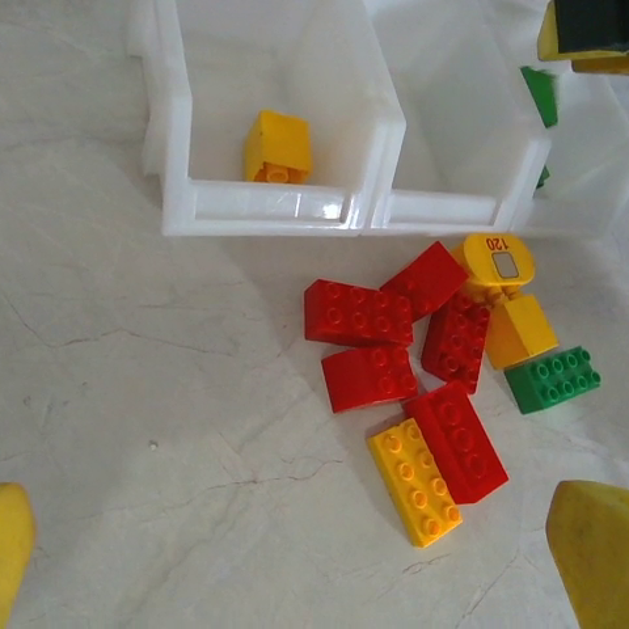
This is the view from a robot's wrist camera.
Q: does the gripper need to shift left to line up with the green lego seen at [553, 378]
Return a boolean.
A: False
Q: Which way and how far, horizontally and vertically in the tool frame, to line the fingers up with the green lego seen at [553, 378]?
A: 18.1 cm to the right and 11.6 cm down.
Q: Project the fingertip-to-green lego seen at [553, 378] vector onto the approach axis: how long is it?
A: 22.2 cm.
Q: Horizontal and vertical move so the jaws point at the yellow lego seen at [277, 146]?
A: 0.5 cm to the left and 2.9 cm up.
